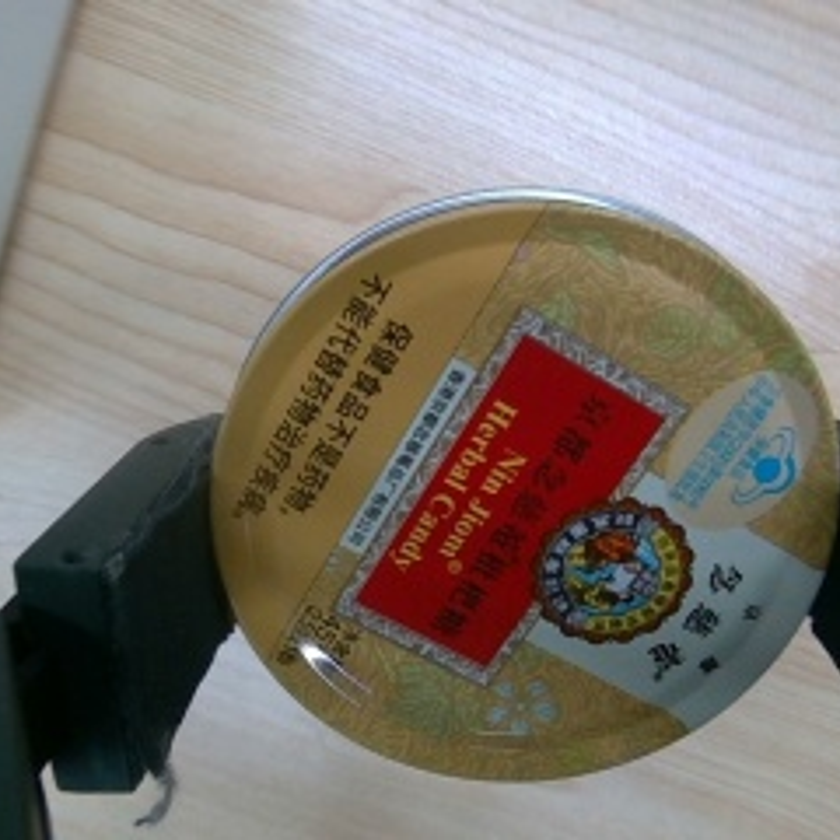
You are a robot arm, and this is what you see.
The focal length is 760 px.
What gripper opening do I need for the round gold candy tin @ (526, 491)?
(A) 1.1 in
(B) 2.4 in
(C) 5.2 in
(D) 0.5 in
(B) 2.4 in
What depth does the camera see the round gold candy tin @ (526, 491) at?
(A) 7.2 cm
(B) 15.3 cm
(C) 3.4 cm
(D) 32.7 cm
(A) 7.2 cm
